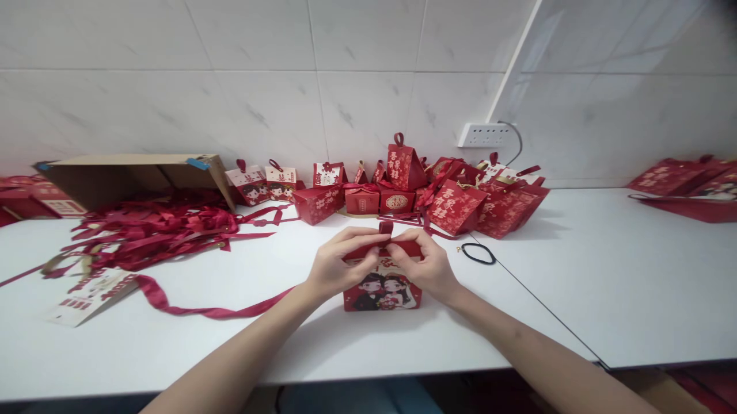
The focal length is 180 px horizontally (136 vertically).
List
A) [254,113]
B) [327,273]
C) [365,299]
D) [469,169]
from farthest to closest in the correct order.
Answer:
[254,113]
[469,169]
[365,299]
[327,273]

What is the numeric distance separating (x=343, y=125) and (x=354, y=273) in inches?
20.76

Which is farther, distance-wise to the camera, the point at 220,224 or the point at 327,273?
the point at 220,224

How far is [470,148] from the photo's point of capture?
0.590 meters

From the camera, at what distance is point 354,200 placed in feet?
1.597

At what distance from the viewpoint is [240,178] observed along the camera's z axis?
0.537 meters

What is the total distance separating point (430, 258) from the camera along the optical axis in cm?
21.0

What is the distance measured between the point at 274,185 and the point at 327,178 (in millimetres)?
175

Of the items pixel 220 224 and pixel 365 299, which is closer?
pixel 365 299

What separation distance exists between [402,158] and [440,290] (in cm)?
39.1

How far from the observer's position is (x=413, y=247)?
8.83 inches

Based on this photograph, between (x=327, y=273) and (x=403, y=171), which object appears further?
(x=403, y=171)

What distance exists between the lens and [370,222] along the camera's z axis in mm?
485

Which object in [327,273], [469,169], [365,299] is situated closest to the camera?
[327,273]

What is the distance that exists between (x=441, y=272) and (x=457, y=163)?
0.360 m

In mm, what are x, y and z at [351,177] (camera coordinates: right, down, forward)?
(-39, -139, 622)

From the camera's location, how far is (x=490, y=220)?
1.394 feet

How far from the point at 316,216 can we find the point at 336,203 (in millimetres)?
88

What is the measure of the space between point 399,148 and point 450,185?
0.580 ft

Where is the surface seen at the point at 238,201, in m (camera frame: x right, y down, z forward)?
(-0.397, -0.026, 0.577)

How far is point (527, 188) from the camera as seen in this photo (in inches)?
16.51

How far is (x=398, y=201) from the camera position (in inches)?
19.46

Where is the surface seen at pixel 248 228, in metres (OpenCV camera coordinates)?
(-0.292, 0.069, 0.461)
